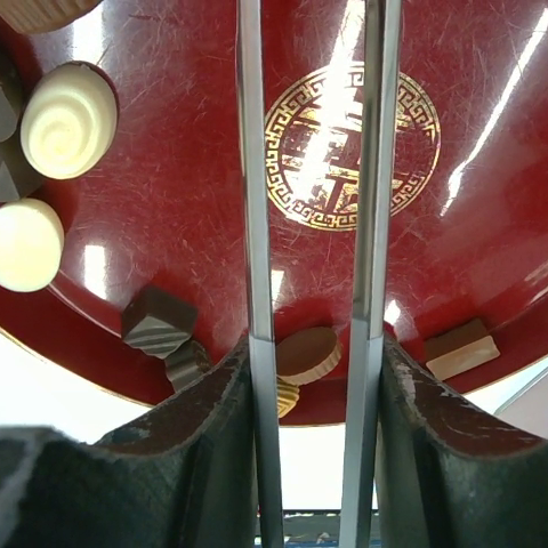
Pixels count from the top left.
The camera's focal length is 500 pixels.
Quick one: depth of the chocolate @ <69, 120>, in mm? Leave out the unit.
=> 150
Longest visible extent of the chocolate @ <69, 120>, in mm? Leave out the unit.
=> 37
